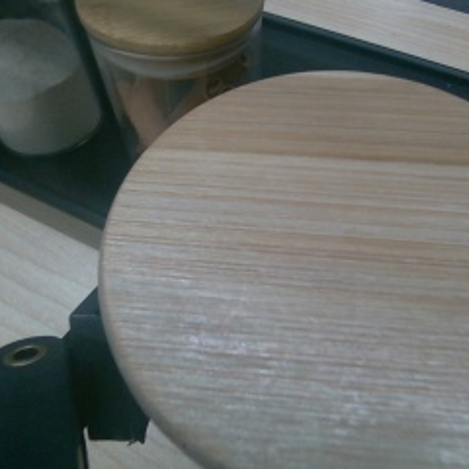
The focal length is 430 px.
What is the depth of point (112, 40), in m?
0.139
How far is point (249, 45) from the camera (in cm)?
15.6
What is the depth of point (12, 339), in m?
0.182
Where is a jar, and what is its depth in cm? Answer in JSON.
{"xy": [174, 47], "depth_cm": 13.8}
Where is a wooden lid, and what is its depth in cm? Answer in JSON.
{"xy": [143, 26], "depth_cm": 14.2}
